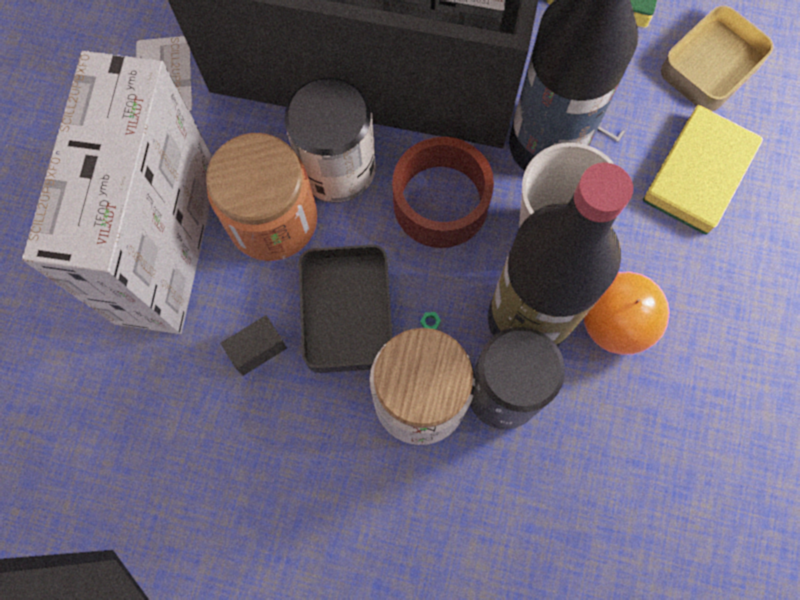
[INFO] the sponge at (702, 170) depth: 0.763 metres
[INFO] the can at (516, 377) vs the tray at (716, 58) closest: the can
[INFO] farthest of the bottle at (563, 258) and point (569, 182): point (569, 182)
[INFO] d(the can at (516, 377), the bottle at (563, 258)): 0.121 metres
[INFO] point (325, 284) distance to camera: 0.758 metres
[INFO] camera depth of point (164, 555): 0.697 metres
